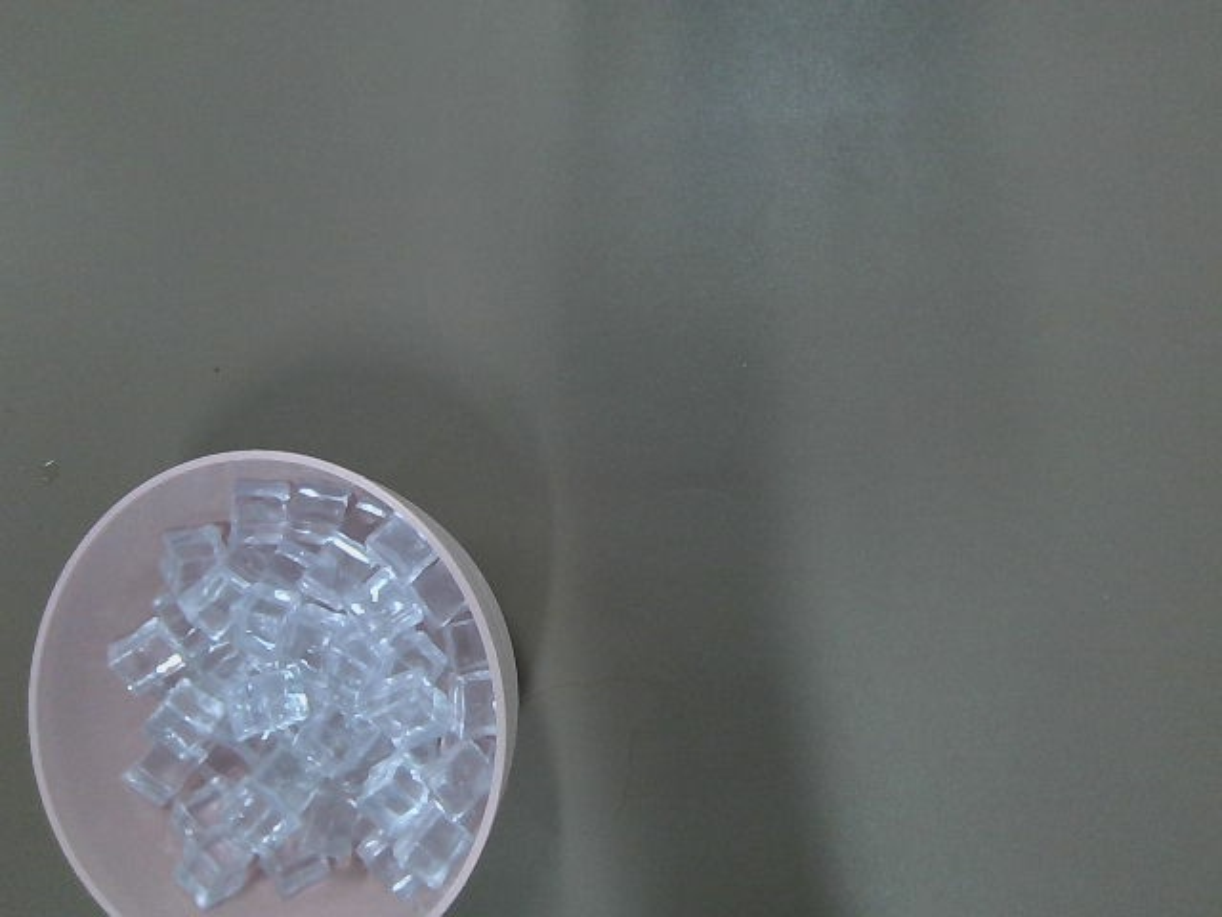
1. The ice at (146, 658) less wide than 60 millimeters? Return a boolean.
true
